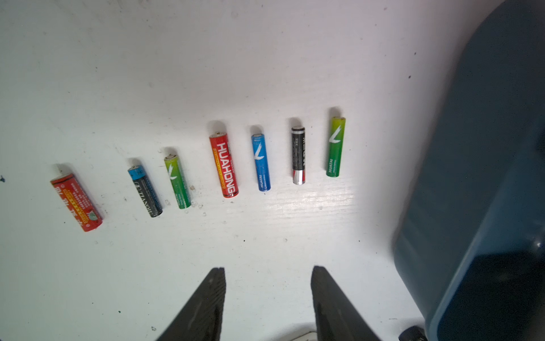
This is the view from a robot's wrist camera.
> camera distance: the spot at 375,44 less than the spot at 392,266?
Yep.
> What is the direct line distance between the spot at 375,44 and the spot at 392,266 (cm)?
19 centimeters.
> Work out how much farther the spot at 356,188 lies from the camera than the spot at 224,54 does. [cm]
4 centimeters.
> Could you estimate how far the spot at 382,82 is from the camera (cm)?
13 centimeters.
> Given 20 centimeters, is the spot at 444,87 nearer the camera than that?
Yep.
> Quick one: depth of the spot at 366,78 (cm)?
13 centimeters.
